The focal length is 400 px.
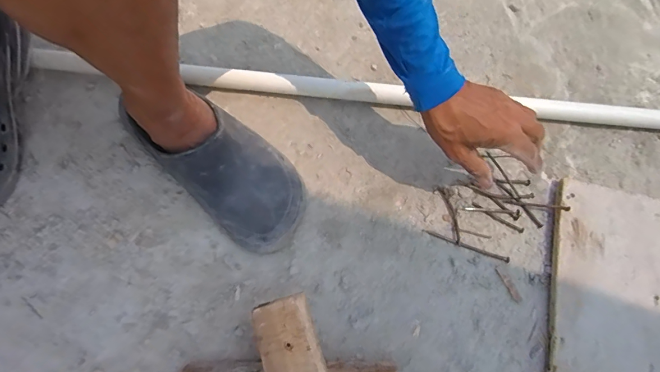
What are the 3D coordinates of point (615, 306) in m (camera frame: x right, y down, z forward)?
(0.328, 0.138, 0.456)

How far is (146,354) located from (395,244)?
0.302 metres

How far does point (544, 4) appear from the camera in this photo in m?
0.639

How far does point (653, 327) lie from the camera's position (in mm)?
446

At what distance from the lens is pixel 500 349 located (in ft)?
1.460

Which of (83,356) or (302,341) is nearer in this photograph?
(302,341)

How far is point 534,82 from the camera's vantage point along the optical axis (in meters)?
0.580

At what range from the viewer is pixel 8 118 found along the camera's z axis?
483 millimetres

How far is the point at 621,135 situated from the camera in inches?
21.96

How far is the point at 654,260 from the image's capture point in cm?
47.4

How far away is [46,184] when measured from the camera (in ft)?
1.610

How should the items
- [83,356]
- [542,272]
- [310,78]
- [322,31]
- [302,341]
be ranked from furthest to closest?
1. [322,31]
2. [310,78]
3. [542,272]
4. [83,356]
5. [302,341]

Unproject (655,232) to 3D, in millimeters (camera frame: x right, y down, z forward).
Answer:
(398, 57, 487)

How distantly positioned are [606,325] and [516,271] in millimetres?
107

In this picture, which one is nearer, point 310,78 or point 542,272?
point 542,272

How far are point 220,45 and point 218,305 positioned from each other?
365mm

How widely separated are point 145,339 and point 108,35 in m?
0.328

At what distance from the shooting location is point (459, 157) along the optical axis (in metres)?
0.418

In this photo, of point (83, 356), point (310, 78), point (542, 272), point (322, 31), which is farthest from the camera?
point (322, 31)

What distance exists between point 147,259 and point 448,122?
369mm

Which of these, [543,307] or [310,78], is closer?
[543,307]

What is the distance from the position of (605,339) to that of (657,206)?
0.614 feet

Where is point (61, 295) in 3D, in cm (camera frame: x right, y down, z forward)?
(-30.1, 12.2, 44.6)
